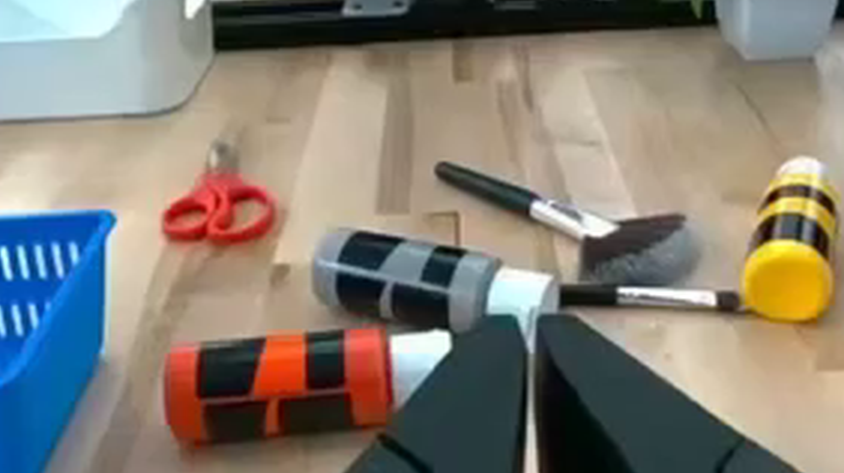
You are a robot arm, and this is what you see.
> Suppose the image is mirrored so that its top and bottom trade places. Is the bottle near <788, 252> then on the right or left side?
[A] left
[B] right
B
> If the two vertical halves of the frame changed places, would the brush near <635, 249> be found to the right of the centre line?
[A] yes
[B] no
B
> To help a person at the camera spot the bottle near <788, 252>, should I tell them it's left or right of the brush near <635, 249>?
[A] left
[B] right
B
